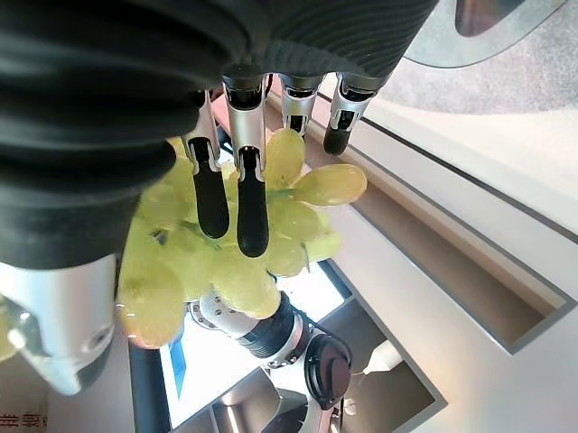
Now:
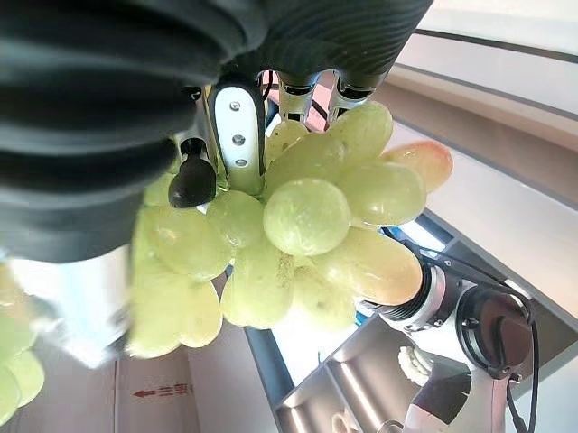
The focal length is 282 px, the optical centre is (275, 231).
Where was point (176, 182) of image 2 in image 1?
hidden
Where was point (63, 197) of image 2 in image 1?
on the gripper
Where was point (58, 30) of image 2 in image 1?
on the gripper
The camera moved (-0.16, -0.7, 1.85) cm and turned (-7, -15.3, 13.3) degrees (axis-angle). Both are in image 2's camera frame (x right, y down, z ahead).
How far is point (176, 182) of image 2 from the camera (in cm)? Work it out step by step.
Match in image 1: hidden, so can't triangulate
Depth by eye ≈ 10.2 cm
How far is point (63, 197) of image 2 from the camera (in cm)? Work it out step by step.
Match in image 1: it moves with the camera, so can't triangulate
Depth by eye ≈ 5.4 cm
